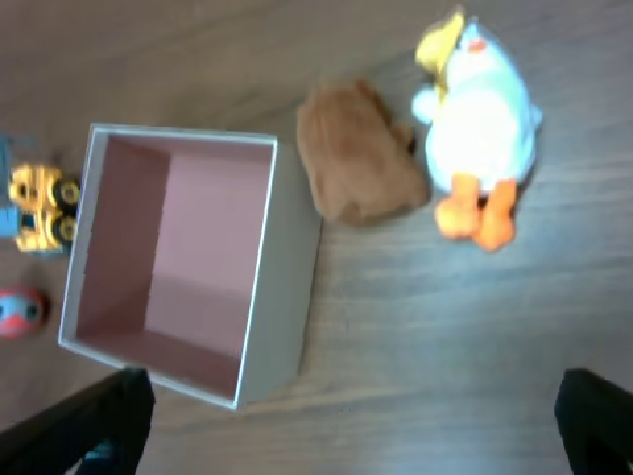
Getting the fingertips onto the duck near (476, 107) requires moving 0.081 meters right, 0.032 meters up and 0.213 meters forward.
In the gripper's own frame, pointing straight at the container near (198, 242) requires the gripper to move down.
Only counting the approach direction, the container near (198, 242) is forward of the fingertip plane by 0.318 meters.
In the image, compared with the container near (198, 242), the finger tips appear lower.
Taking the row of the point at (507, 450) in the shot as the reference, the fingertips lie above it.
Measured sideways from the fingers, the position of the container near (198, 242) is 0.154 meters left.
